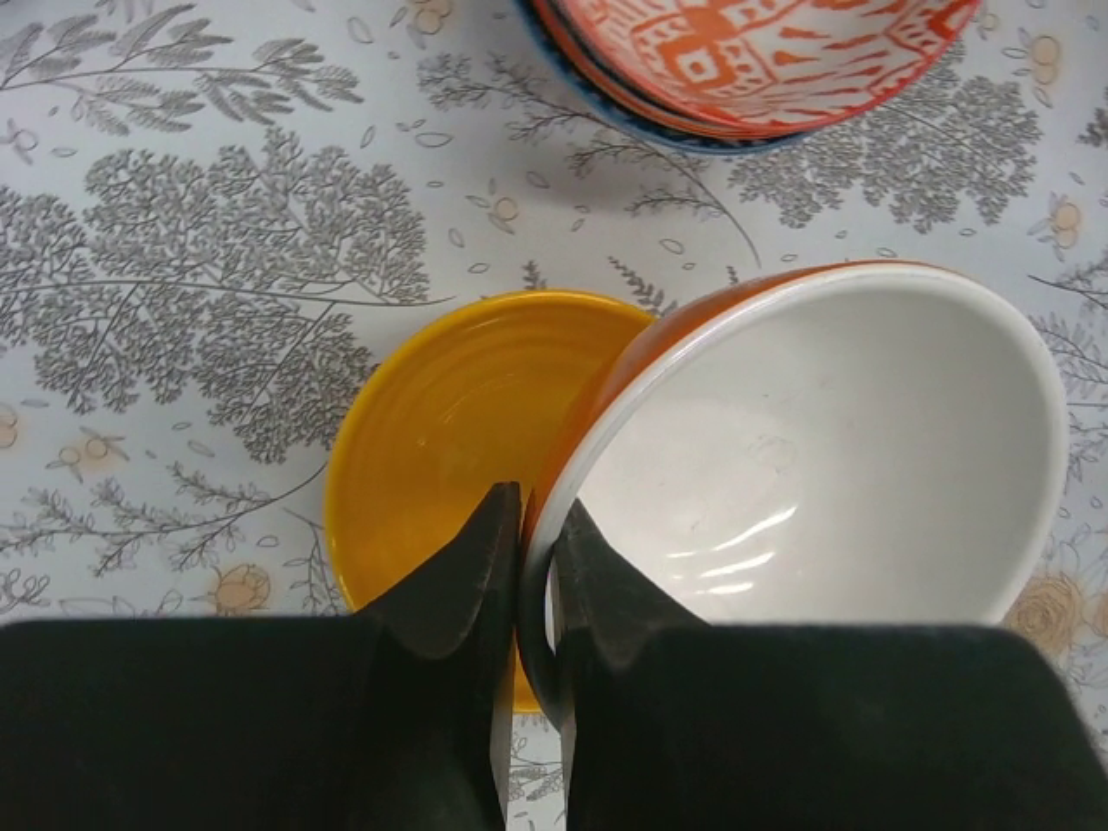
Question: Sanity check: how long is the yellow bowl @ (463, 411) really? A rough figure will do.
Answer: Looks like 97 mm.

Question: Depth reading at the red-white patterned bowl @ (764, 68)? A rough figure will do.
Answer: About 180 mm from the camera.

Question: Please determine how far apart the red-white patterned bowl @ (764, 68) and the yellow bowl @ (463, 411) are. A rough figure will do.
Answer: I get 124 mm.

